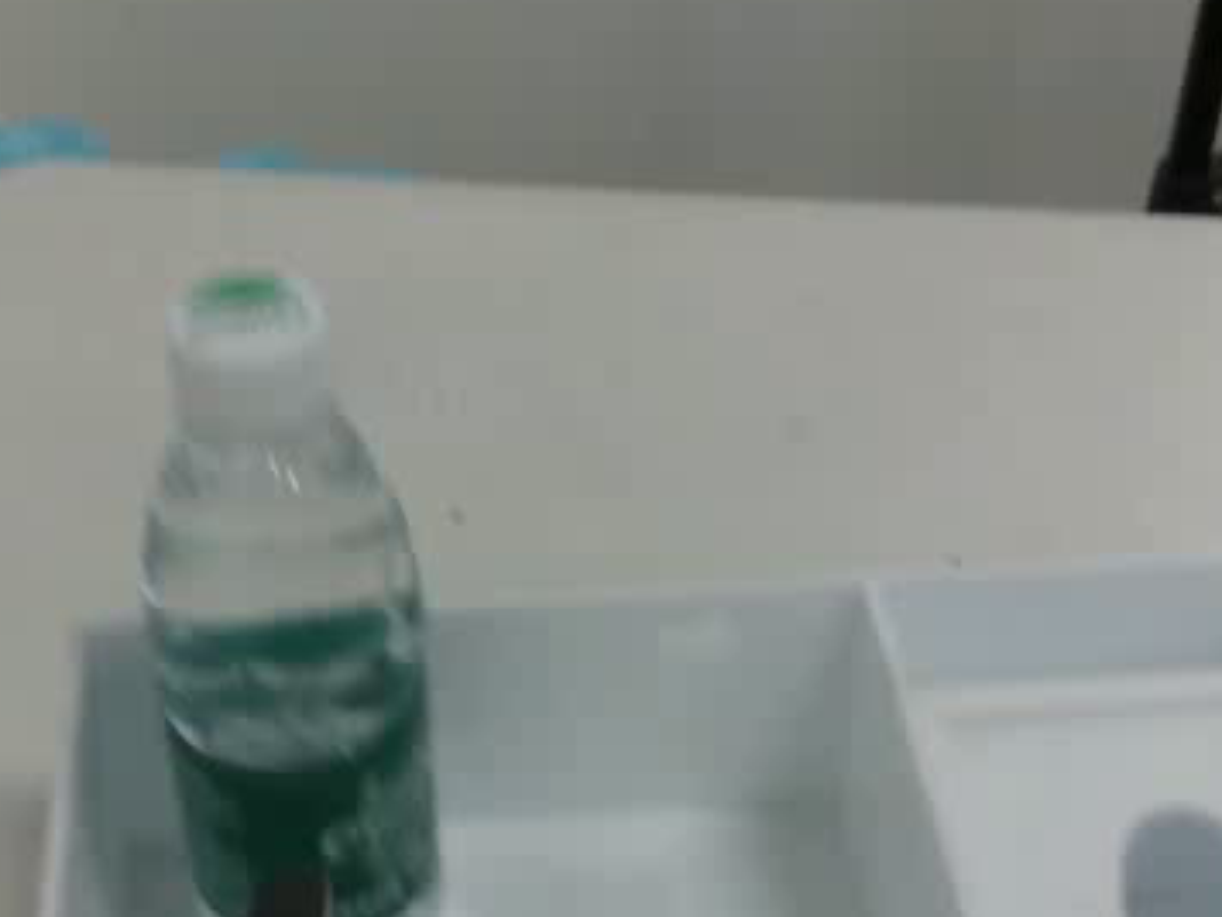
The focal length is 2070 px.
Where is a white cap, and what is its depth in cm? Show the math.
Location: (245, 327)
Edge pixels: (250, 273), (250, 434)
Size in the image = 434 - 273 = 161 px
True size ~ 3.1 cm
Distance from the camera = focal length * true size / size in the image = 2070 * 3.1 / 161 = 39.9 cm
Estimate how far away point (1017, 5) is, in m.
1.108
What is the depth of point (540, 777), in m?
0.543
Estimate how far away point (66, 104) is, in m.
1.206
